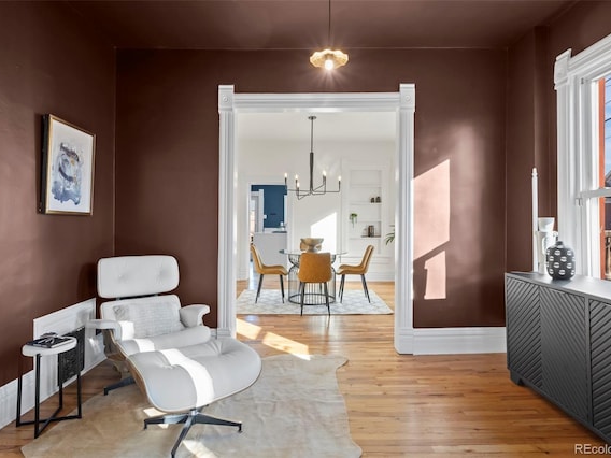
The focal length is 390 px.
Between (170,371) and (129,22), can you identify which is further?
(129,22)

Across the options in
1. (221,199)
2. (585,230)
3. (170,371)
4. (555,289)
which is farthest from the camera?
(221,199)

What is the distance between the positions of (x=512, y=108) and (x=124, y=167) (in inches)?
140

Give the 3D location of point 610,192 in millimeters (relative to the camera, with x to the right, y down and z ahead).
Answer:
(2038, -241, 2612)

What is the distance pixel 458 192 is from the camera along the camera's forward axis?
358cm

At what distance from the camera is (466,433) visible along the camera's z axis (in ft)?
7.19

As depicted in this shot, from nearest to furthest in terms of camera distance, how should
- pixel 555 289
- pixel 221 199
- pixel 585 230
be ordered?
pixel 555 289 → pixel 585 230 → pixel 221 199

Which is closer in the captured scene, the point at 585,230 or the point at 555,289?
the point at 555,289

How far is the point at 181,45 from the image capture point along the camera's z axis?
345 centimetres

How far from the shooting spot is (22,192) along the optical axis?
2.37m

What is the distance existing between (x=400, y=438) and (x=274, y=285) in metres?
5.10

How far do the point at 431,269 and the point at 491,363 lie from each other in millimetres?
915

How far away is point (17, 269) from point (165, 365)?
1.15 metres

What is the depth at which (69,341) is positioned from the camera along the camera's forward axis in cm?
224

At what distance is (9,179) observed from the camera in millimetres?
2266

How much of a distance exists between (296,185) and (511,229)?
441cm

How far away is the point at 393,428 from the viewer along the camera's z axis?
2.23m

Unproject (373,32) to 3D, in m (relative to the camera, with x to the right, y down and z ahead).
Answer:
(0.57, -1.65, 3.26)

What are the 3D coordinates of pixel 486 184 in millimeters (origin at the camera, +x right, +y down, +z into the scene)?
(1671, -411, 3587)

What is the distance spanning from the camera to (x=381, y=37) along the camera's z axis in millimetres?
3332

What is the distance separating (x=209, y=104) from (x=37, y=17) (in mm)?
1369

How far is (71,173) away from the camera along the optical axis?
9.19ft

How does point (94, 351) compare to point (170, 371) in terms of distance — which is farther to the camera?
point (94, 351)
